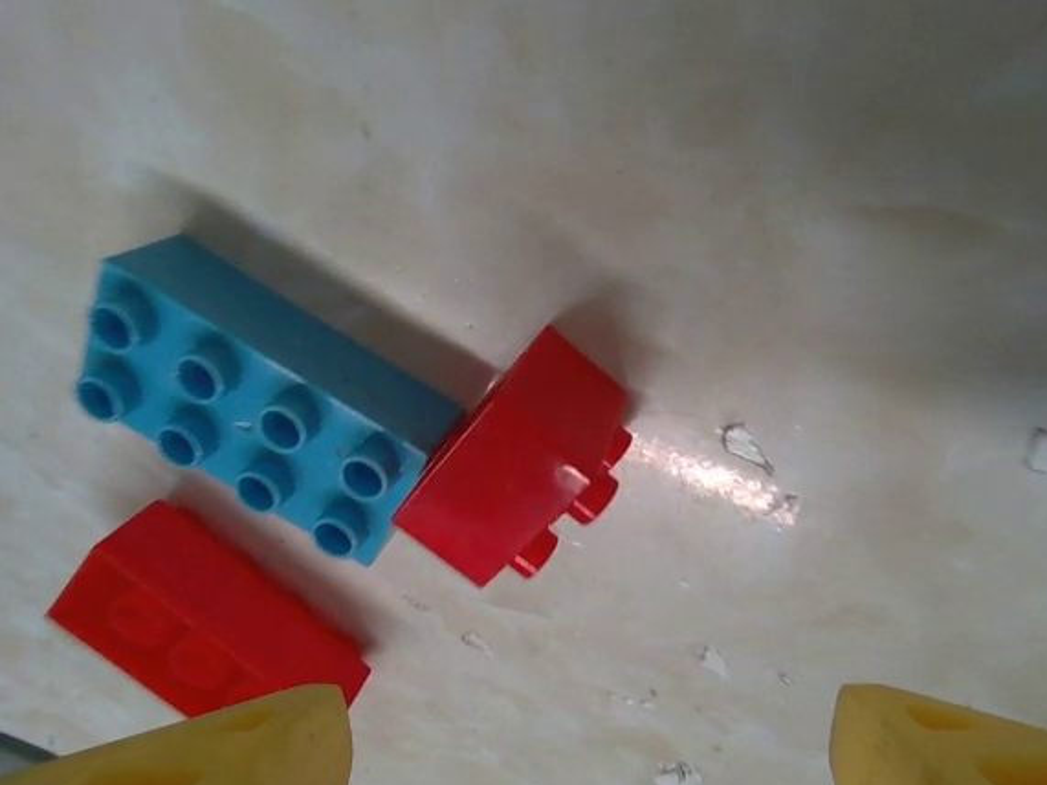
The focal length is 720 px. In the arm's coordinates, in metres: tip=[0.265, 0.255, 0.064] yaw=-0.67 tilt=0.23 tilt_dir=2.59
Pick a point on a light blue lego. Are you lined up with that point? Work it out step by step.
Light blue lego: pixel (250, 393)
Spot straight below the gripper: (653, 497)
Offset right in the image ≈ -0.070 m
Offset up in the image ≈ 0.025 m
Image right, in the arm's axes = (cos(yaw), sin(yaw)) = (cos(-0.67), sin(-0.67)) = (0.784, -0.621)
Image up, in the arm's axes = (-sin(yaw), cos(yaw)) = (0.621, 0.784)
Move = offset right × image right + offset up × image up = -0.070 × (0.784, -0.621) + 0.025 × (0.621, 0.784) = (-0.039, 0.063) m
Goal = tip + move = (0.265, 0.255) + (-0.039, 0.063) = (0.226, 0.318) m
Distance to move = √((-0.039)² + 0.063²) = 0.074 m
Lined up (within 0.02 m)? 0.074 ≥ 0.02, so no
